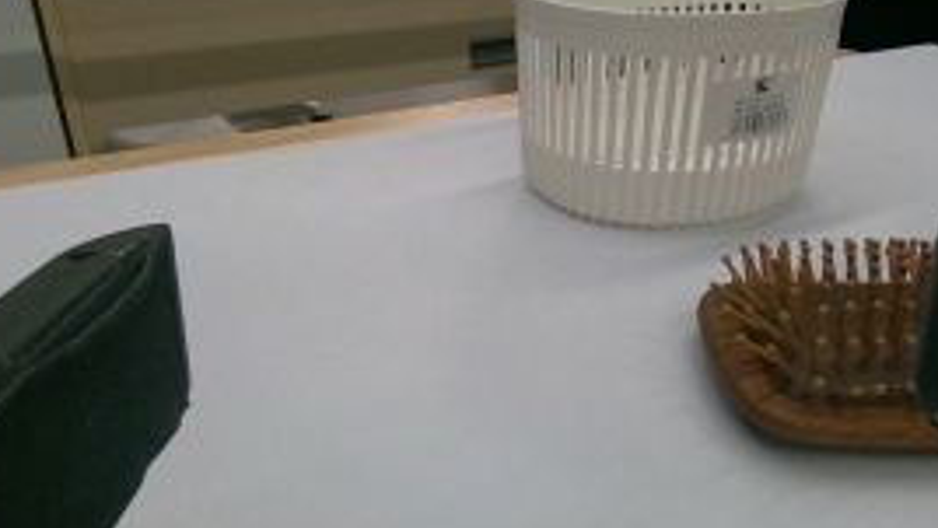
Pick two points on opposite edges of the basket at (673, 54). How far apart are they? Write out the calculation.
Real size ≈ 14.3 cm
Edges: (516, 16), (823, 87)
Size in the image = √((823 - 516)² + (87 - 16)²) = 315 px
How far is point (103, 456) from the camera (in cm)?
7.2
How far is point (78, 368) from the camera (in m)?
0.068
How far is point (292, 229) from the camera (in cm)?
36.0
